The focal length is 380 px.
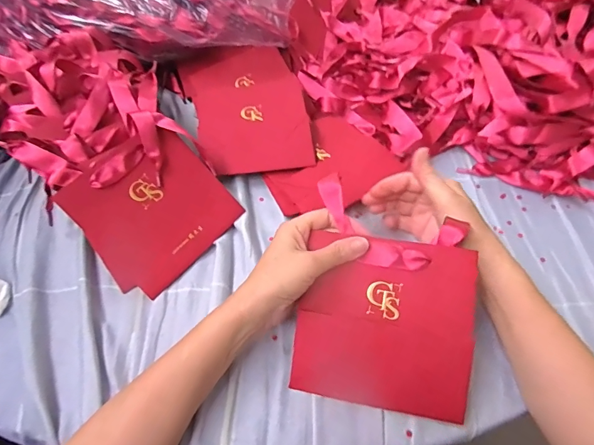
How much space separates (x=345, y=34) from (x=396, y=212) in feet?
1.098

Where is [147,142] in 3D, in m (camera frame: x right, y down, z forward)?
(-0.157, -0.083, 0.387)

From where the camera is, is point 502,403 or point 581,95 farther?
point 581,95

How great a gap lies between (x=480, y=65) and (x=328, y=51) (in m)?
0.222

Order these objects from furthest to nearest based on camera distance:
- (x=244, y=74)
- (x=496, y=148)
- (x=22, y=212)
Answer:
(x=244, y=74) > (x=496, y=148) > (x=22, y=212)

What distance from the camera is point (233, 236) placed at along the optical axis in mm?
426

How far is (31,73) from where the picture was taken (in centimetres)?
40.3

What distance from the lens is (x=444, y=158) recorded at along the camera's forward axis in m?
0.513

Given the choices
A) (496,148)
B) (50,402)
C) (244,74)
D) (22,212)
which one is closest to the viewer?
(50,402)

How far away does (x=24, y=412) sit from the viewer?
11.90 inches

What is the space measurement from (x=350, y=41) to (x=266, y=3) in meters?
0.141

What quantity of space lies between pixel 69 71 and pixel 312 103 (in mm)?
311

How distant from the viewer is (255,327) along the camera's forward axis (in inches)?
12.17

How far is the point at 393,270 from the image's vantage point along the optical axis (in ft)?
1.094

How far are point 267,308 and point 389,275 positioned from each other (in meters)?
0.108

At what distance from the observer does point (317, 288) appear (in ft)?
1.097

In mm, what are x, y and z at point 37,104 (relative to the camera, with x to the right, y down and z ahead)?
(-294, -134, 410)

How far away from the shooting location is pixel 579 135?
1.553 ft

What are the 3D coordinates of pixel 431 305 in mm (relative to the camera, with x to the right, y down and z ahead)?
(110, 69, 326)

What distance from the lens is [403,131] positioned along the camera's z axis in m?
0.512

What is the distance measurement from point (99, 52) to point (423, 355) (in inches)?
19.79

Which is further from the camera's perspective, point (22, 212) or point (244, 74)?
point (244, 74)

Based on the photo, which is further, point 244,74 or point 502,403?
point 244,74
